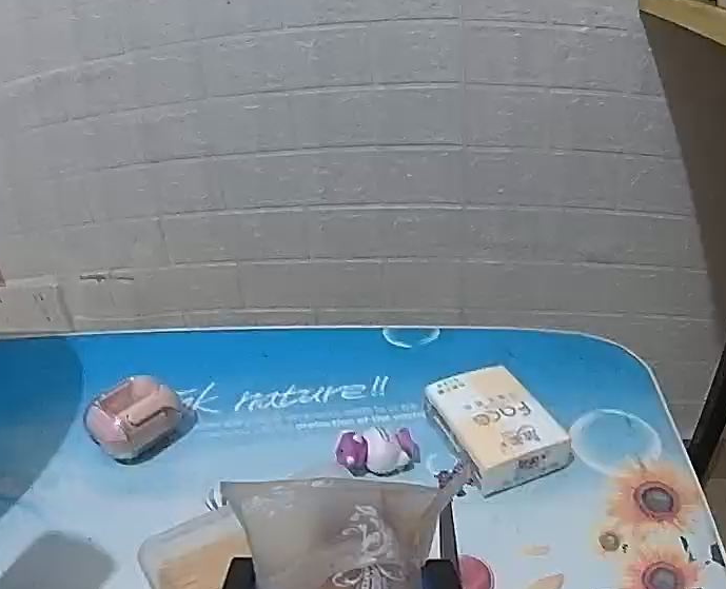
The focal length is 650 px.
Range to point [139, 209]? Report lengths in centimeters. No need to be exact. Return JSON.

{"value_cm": 84}

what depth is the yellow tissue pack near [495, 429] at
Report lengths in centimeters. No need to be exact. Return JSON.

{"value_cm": 29}

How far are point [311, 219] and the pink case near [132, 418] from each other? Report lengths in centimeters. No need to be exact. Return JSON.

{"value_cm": 55}

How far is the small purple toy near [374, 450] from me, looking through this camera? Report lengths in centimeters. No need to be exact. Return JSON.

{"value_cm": 29}

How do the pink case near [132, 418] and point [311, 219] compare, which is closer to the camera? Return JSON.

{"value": "pink case near [132, 418]"}

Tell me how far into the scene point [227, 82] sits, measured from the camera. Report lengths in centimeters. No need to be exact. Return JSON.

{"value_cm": 74}

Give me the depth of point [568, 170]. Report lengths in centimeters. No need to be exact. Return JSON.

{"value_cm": 75}

